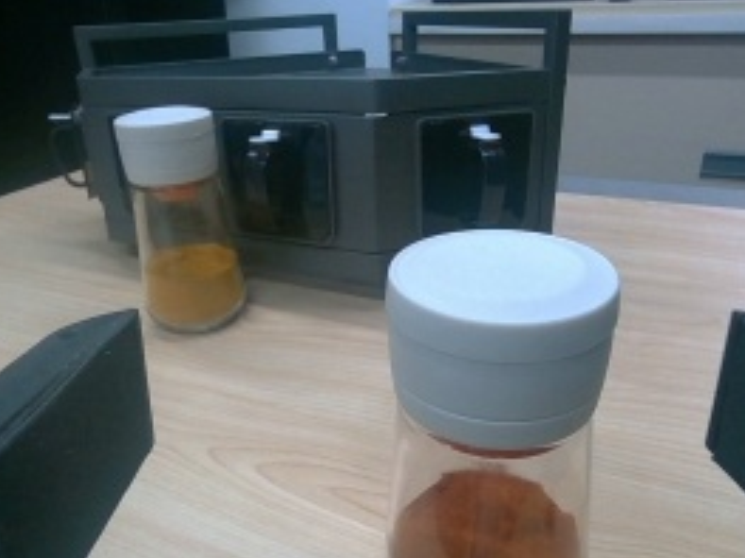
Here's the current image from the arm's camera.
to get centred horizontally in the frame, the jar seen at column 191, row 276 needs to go right.
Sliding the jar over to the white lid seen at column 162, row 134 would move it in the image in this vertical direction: up.
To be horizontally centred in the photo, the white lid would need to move right.
